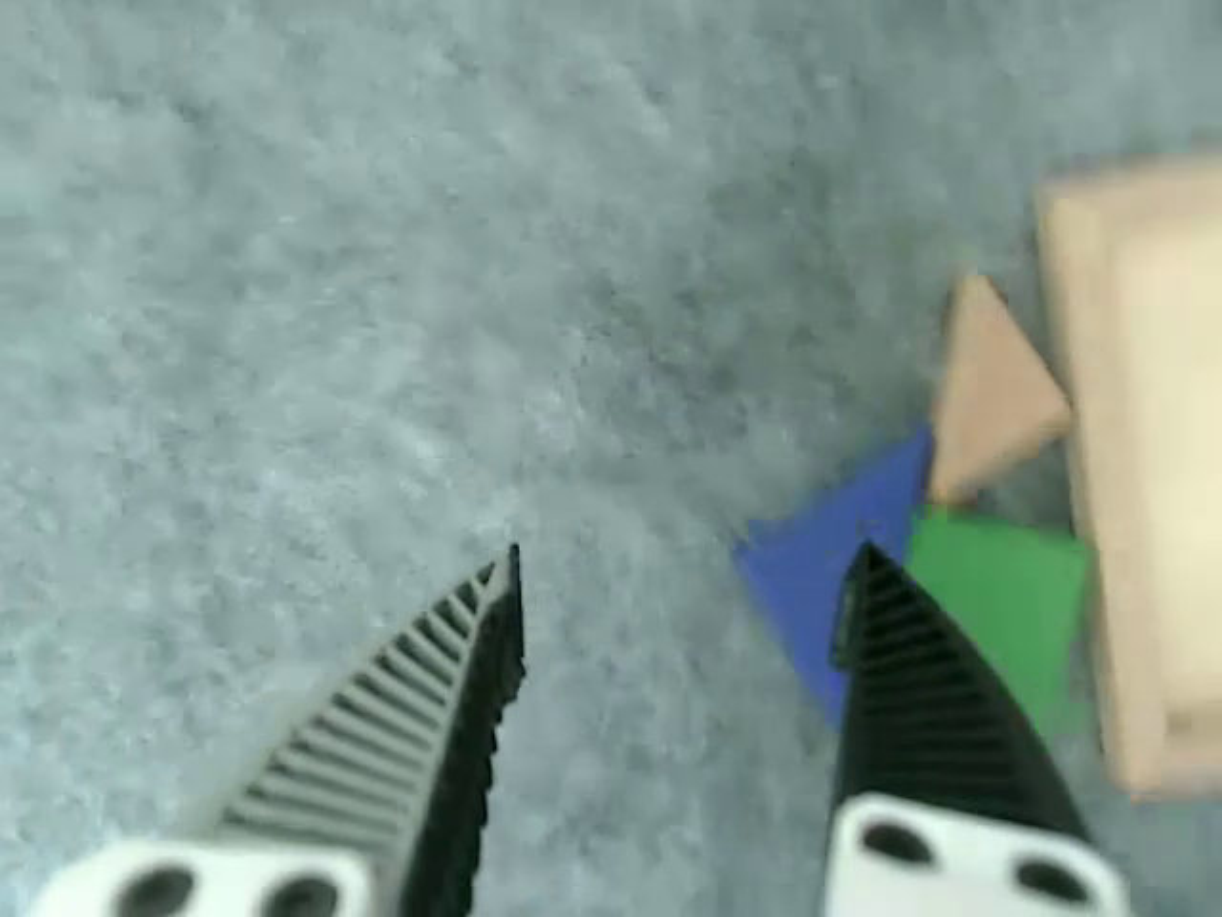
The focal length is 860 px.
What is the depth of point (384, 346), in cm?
17.9
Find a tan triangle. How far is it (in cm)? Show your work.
Location: (999, 409)
Edges: (941, 388), (1063, 397)
Apparent size = sqrt((1063 - 941)^2 + (397 - 388)^2) = 122 px
Actual size: about 2.3 cm
Depth = focal length * actual size / apparent size = 860 * 2.3 / 122 = 16.2 cm
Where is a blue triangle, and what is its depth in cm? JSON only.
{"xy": [795, 562], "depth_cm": 17.4}
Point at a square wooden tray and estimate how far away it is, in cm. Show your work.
Location: (1131, 239)
Edges: (1131, 170), (1131, 791)
Apparent size = 791 - 170 = 621 px
Actual size: about 12.6 cm
Depth = focal length * actual size / apparent size = 860 * 12.6 / 621 = 17.4 cm
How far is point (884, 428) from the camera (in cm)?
18.1
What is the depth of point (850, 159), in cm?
17.7
